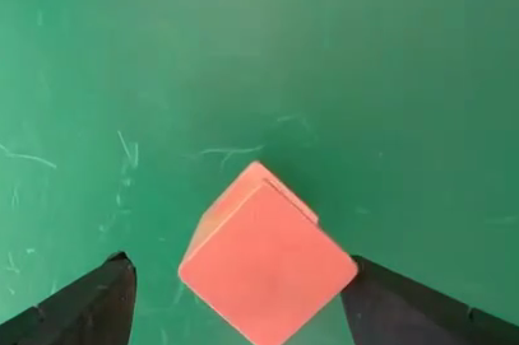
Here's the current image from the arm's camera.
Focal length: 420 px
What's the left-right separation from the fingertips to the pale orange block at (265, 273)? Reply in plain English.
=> It comes to 0.4 cm right.
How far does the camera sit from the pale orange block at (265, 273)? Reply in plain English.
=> It's 9.7 cm away.
